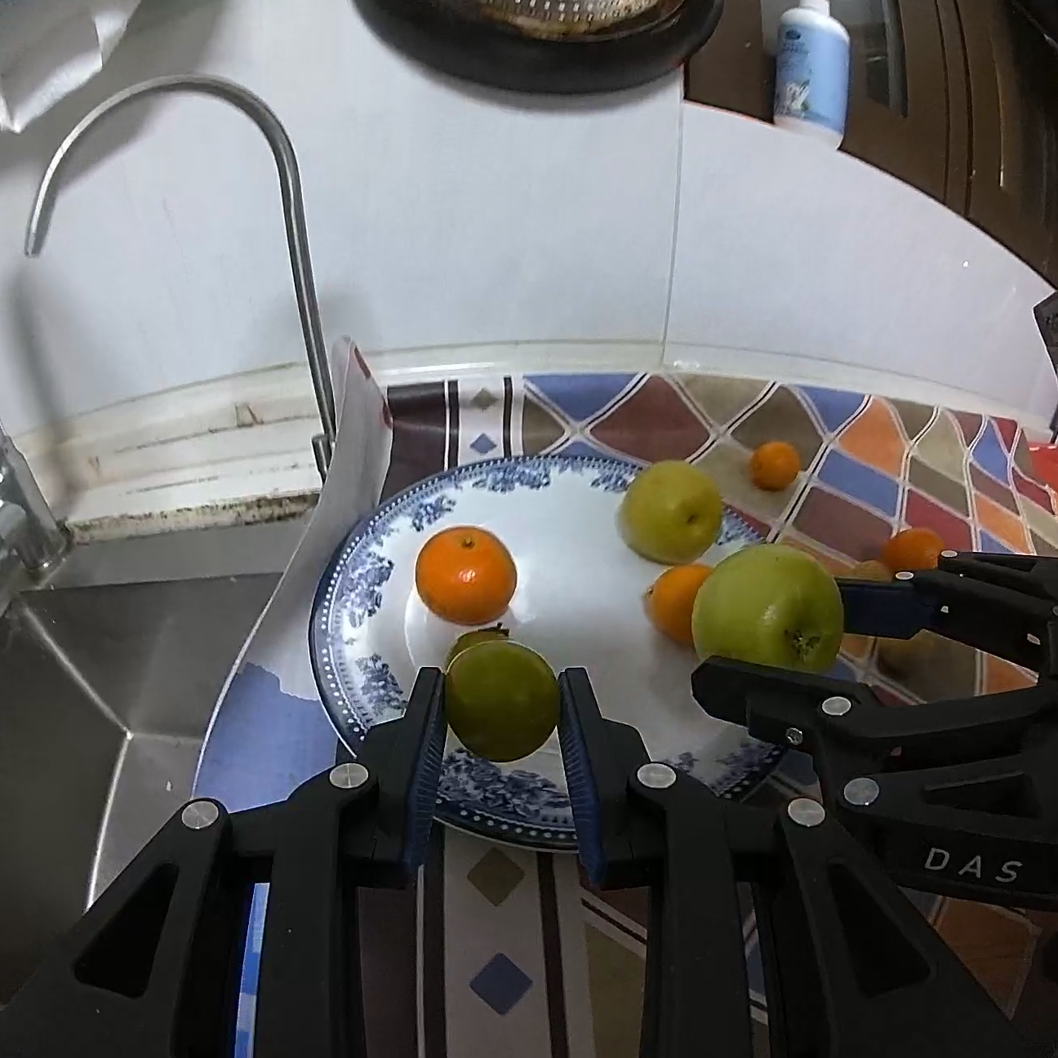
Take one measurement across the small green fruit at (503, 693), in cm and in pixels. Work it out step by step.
True size ≈ 2.5 cm
Endpoints: (446, 696), (558, 692)
Apparent size = sqrt((558 - 446)^2 + (696 - 692)^2) = 112 px
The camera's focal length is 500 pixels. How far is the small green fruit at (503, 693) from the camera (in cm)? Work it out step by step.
Distance from the camera = focal length * true size / apparent size = 500 * 2.5 / 112 = 11.2 cm
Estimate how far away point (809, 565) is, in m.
0.126
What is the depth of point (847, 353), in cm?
33.5
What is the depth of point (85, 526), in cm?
29.3
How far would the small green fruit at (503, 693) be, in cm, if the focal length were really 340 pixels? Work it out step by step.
Distance from the camera = focal length * true size / apparent size = 340 * 2.5 / 112 = 7.6 cm
